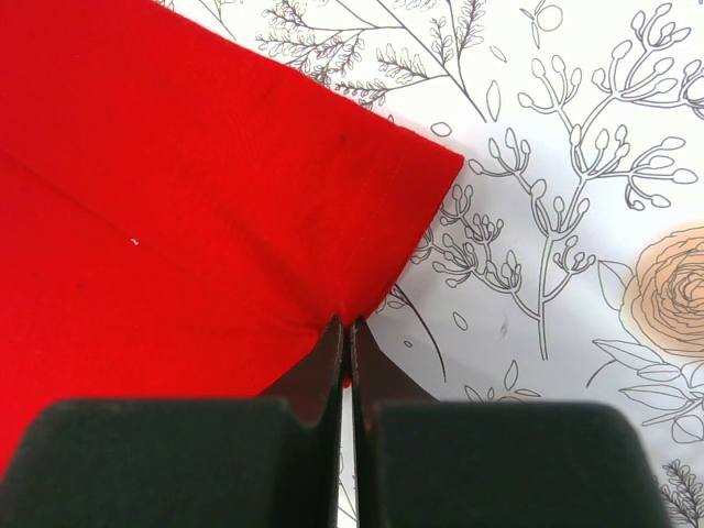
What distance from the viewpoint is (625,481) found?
1.17 inches

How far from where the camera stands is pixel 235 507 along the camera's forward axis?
2.9cm

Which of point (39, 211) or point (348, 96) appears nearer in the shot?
point (348, 96)

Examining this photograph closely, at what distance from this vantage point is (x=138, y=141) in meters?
0.161

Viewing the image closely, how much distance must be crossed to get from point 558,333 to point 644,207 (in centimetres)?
4.4

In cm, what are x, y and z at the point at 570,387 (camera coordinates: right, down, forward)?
(7.0, 3.8, 13.7)

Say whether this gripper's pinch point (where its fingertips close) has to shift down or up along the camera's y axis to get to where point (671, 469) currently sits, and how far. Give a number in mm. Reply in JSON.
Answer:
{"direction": "down", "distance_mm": 43}

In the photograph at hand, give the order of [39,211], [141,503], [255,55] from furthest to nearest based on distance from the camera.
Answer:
[39,211] > [255,55] > [141,503]

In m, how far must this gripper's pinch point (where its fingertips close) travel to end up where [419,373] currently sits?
0.030

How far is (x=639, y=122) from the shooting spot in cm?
11.9

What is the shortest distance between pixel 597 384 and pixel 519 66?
100mm

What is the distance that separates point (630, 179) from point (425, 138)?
0.060 m

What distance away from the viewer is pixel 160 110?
156mm

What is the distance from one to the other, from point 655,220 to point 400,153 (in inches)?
2.99

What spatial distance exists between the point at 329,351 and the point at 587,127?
97 millimetres

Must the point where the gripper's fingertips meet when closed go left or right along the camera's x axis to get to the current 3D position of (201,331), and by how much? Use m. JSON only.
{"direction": "left", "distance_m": 0.058}

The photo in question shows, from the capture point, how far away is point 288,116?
0.144 metres

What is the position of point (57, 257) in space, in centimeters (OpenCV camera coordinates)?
(-12.8, -0.5, 18.6)

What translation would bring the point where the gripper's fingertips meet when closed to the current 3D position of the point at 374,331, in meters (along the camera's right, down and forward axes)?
(0.009, 0.003, 0.003)

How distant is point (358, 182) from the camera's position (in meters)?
0.141

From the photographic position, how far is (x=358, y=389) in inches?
3.33

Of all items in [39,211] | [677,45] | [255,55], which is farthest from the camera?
[39,211]

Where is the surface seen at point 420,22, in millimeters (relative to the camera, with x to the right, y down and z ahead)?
(21, -75, 131)

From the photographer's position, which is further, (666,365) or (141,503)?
(666,365)

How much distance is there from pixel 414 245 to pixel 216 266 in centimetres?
7.4

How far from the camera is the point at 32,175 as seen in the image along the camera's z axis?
0.181 m

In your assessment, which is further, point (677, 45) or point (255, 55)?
point (255, 55)
